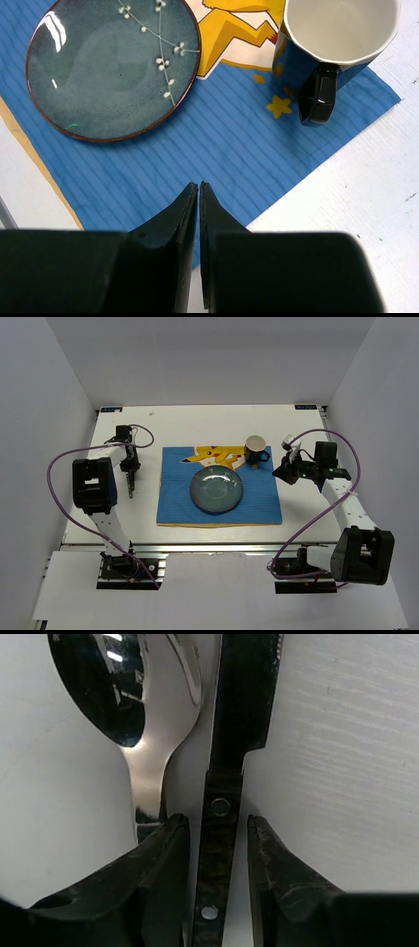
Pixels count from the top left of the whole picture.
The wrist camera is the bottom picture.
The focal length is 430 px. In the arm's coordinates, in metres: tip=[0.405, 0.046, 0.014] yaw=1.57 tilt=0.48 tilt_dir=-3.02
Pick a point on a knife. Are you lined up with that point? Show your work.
Knife: at (246, 655)
Spot straight below the gripper: (217, 825)
Offset right in the image: about 0.010 m
Offset up in the image: about 0.059 m
Image right, in the arm's axes = (cos(yaw), sin(yaw)) = (cos(1.57), sin(1.57)) = (0.001, 1.000)
Image up, in the arm's axes = (-sin(yaw), cos(yaw)) = (-1.000, 0.001)
Move = offset right * image right + offset up * image up = 0.010 * (0.001, 1.000) + 0.059 * (-1.000, 0.001) = (-0.059, 0.010) m
Target = tip + move = (0.405, 0.046) + (-0.059, 0.010) = (0.346, 0.056) m
Length of the move = sqrt((-0.059)^2 + 0.010^2) = 0.060 m
Lined up (within 0.02 m)? 0.060 >= 0.02, so no
